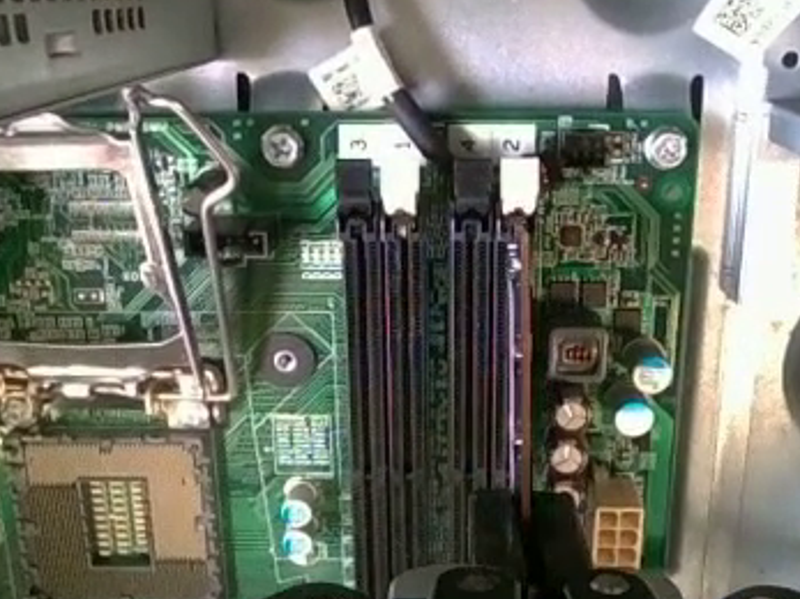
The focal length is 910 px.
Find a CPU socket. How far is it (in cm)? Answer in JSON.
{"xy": [118, 519], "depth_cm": 19.4}
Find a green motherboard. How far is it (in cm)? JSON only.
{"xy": [287, 307], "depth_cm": 18.1}
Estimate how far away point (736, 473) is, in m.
0.21
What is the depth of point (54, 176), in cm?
17.2
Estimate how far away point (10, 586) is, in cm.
19.9
